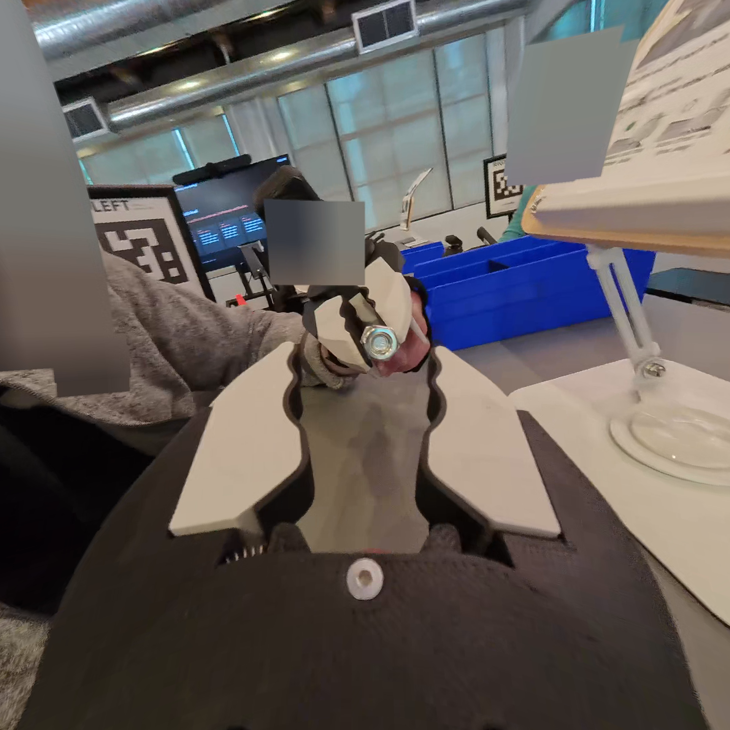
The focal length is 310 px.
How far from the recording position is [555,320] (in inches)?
16.68

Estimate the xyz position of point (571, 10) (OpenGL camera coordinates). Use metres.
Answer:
(2.489, 4.271, -3.690)

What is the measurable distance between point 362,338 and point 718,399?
29.5 cm

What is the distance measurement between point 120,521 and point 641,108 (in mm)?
352

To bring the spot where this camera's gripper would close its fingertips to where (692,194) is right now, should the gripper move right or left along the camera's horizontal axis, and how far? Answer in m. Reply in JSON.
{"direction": "right", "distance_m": 0.131}

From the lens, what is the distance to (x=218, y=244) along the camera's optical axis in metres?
3.947

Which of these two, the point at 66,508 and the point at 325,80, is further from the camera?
the point at 325,80

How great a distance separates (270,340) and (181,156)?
5306 mm

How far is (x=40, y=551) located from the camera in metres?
0.205

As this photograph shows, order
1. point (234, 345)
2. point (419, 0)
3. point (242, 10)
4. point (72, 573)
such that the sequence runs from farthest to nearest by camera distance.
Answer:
point (419, 0)
point (242, 10)
point (234, 345)
point (72, 573)

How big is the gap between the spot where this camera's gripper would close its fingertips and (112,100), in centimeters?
547.3

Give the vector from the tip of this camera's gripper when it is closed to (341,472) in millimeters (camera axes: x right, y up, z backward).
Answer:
(-22, -108, -142)

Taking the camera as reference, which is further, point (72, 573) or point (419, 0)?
point (419, 0)

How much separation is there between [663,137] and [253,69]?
4.856 meters

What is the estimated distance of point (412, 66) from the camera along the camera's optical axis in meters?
4.126

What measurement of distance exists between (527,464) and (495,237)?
5.191 meters

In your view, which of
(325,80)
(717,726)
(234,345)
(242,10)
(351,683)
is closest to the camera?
(351,683)

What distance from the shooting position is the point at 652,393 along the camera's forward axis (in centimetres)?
26.4

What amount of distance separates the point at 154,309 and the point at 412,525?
0.383 metres

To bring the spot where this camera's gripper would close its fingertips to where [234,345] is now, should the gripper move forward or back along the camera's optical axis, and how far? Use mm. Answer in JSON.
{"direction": "forward", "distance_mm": 307}

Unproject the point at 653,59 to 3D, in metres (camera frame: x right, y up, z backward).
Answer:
(0.209, 0.221, -0.222)

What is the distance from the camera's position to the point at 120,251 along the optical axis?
2.249ft

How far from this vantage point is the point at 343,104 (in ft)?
13.987

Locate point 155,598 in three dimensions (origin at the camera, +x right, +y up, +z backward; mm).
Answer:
(-35, -39, -51)

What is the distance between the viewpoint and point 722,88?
0.526 feet

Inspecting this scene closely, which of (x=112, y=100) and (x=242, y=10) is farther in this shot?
(x=112, y=100)

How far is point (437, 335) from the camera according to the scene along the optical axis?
0.437m
